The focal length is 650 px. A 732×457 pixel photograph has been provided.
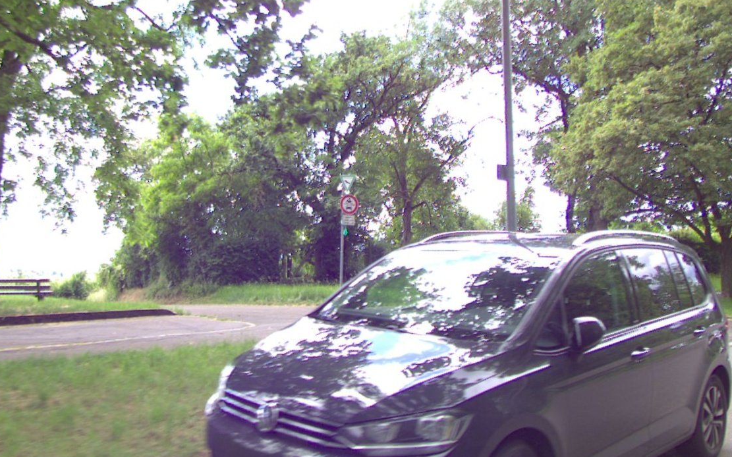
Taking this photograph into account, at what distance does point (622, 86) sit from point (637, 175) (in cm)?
568

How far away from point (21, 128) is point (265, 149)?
40.5 feet

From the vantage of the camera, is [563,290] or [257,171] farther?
[257,171]

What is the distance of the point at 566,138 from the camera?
19901 millimetres

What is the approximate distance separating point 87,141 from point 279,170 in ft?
42.4

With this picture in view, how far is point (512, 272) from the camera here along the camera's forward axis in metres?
5.99

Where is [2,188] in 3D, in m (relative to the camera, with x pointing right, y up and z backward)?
(-8.87, 0.97, -14.89)

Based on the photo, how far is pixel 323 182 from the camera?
28076mm

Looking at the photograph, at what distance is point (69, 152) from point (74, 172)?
19.2 inches

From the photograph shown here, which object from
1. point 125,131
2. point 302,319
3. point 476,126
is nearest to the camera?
point 302,319

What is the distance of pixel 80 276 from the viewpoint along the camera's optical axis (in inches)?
2354

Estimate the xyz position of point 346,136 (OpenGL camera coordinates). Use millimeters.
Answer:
(-890, 3923, -29339)

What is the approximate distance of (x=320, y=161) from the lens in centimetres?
2627

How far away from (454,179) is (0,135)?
960 inches

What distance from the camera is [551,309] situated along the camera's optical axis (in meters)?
3.61

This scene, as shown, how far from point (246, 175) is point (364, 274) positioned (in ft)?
69.4

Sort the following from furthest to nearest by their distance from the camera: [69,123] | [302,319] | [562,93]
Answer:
[562,93] > [69,123] > [302,319]

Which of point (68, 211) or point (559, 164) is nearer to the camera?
point (68, 211)

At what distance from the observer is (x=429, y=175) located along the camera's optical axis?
3420cm

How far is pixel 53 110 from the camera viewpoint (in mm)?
15285

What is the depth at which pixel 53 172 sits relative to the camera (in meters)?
14.8

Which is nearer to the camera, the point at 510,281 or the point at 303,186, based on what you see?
the point at 510,281

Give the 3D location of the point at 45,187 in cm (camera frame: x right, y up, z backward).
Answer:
(-758, 95, -1456)
